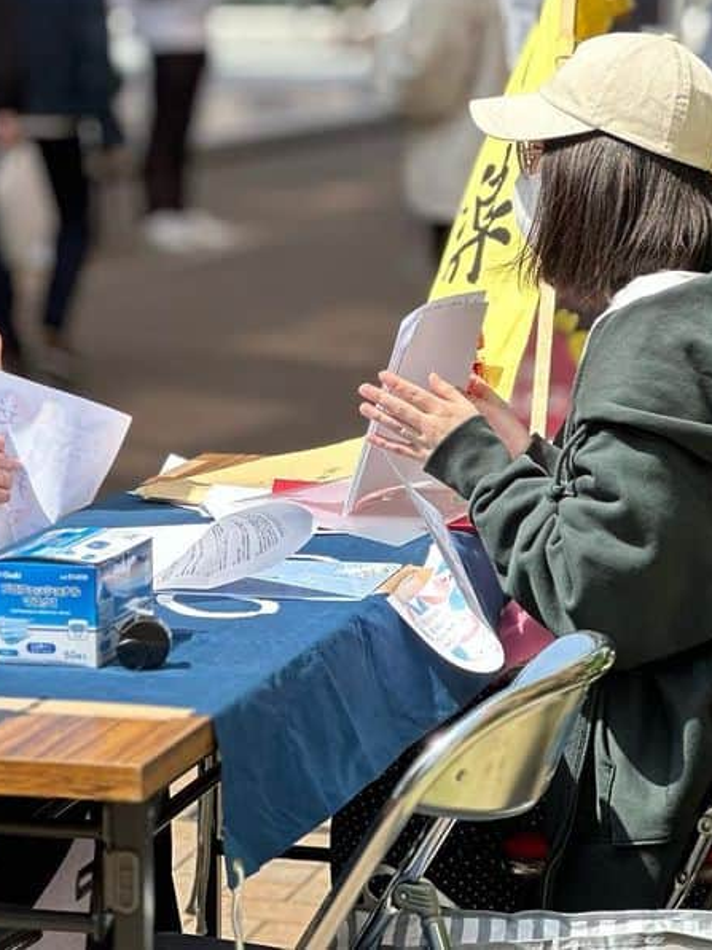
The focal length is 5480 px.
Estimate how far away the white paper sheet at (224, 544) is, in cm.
710.9
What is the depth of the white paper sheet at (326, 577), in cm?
719.1
